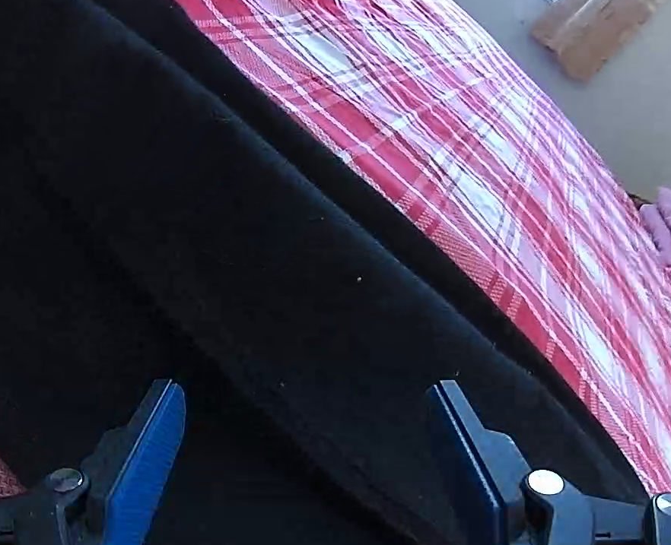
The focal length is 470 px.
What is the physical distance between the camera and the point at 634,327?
50.4 cm

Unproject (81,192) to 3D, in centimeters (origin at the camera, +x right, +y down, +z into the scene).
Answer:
(-8.9, -2.8, 14.6)

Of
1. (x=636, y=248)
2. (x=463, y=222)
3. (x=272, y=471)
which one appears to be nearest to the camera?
(x=272, y=471)

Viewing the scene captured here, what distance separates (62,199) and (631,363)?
524 mm

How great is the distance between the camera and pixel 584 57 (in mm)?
1767

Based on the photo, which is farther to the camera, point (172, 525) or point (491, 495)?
point (172, 525)

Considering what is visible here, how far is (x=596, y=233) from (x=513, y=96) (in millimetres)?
339

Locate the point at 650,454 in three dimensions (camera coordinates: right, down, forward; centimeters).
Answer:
(30.6, 17.4, 34.8)

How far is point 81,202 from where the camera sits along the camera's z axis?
0.475ft

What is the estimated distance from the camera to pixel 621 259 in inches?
25.56

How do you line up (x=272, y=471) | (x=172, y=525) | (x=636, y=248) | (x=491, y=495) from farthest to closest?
1. (x=636, y=248)
2. (x=272, y=471)
3. (x=172, y=525)
4. (x=491, y=495)

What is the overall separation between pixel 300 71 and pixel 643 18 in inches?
85.74

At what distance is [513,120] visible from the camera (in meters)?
0.666

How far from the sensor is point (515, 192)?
44.9cm

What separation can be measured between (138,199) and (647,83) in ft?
7.899

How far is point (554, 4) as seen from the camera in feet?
5.562

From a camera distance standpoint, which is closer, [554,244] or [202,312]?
[202,312]

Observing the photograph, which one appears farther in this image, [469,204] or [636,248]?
[636,248]

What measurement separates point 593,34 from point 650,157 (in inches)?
26.19

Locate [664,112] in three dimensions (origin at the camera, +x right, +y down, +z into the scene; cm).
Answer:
(162.2, -75.6, 175.7)

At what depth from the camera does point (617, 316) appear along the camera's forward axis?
473mm

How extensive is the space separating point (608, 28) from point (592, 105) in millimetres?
401

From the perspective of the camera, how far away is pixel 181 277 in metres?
0.152
